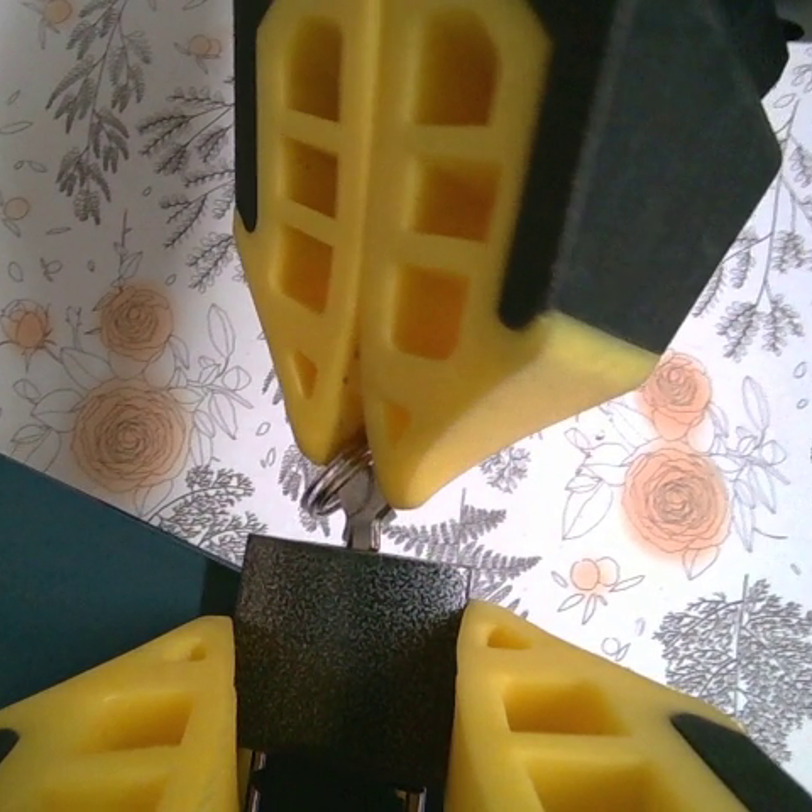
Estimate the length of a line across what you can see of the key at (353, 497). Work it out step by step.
Actual span ≈ 1.1 cm
Edge pixels: (324, 468), (379, 523)
Apparent span = √((379 − 324)² + (523 − 468)²) = 78 px
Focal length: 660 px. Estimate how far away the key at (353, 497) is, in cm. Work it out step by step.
Depth = focal length × actual span / apparent span = 660 × 1.1 / 78 = 9.3 cm
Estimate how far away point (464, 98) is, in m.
0.067
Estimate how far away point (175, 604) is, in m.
0.099
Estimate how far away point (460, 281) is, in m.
0.069
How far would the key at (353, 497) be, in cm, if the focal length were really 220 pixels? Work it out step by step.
Depth = focal length × actual span / apparent span = 220 × 1.1 / 78 = 3.1 cm
